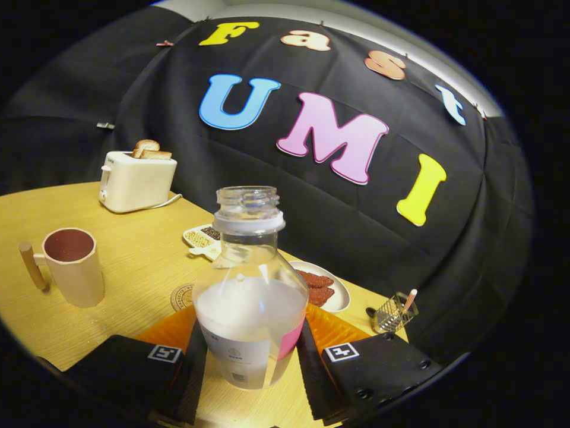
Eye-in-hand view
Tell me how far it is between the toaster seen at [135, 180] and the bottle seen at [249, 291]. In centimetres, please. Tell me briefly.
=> Close to 49.2 cm.
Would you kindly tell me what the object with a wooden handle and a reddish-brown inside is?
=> A mug
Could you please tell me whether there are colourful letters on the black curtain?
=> Yes, colourful letters are on the black curtain.
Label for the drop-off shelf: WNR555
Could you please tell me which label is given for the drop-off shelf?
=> WNR555
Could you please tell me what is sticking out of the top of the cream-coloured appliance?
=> Slices of bread
